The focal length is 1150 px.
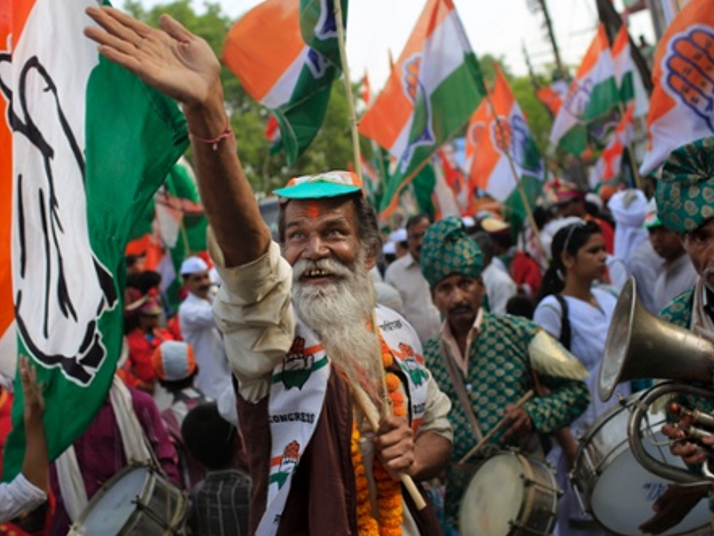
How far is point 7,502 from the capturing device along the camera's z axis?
440cm

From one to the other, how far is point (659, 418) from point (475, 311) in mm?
1123

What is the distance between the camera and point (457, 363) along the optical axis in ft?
18.2

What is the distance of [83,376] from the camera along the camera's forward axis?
415cm

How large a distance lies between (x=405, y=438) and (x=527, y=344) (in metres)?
2.27

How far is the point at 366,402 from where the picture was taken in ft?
11.1

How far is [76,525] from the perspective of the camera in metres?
5.06

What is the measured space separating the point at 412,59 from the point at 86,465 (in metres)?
6.44

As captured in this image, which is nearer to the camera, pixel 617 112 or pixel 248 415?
pixel 248 415

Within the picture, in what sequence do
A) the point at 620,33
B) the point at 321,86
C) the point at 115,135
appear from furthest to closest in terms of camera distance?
the point at 620,33, the point at 321,86, the point at 115,135

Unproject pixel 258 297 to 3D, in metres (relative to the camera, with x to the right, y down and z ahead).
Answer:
(-0.27, 0.08, 3.07)

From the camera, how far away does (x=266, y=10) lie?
25.0 ft

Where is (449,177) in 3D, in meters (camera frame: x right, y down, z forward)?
(1.64, -1.61, 20.49)

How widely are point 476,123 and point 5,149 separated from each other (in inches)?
423

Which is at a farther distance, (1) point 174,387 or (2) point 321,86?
(1) point 174,387

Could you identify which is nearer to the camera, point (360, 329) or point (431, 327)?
point (360, 329)

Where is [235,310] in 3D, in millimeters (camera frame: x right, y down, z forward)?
(-332, 115, 3119)

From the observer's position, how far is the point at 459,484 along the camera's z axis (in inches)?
211

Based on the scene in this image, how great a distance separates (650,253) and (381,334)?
4.91 meters

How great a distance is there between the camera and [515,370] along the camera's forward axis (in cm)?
541

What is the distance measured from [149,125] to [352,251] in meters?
0.90

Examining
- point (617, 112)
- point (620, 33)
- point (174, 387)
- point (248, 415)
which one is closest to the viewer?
point (248, 415)

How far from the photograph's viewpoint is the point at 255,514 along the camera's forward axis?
331 centimetres
